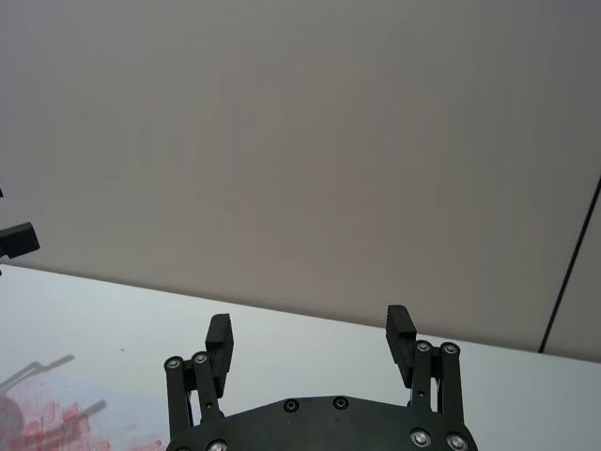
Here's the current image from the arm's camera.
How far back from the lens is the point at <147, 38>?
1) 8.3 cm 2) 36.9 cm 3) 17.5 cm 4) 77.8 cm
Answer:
2
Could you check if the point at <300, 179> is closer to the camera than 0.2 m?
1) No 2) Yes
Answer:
1
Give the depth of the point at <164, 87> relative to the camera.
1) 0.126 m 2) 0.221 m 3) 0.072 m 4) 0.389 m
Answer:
4
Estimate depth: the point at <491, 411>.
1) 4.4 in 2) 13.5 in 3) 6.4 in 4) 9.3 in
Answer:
2
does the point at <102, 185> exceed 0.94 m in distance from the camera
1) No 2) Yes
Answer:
1
